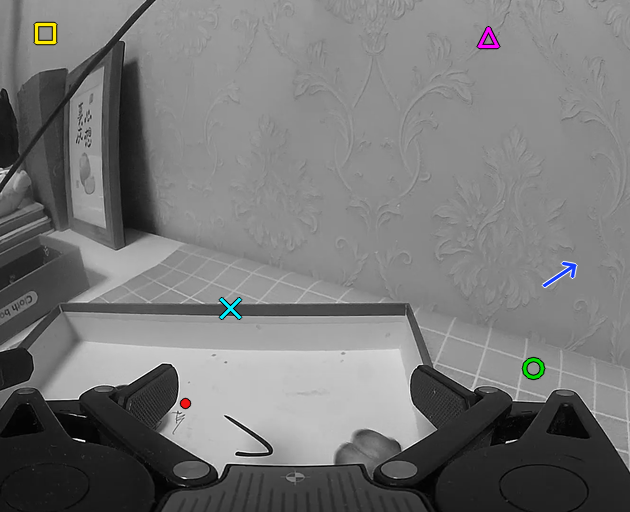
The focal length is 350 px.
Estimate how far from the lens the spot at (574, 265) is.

About 26.4 centimetres

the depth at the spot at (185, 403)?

About 23.5 centimetres

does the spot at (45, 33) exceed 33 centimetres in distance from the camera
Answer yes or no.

Yes

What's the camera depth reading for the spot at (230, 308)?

About 28.2 centimetres

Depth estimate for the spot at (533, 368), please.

About 25.4 centimetres

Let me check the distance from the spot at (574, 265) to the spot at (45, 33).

About 123.2 centimetres

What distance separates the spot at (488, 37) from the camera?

About 23.6 centimetres

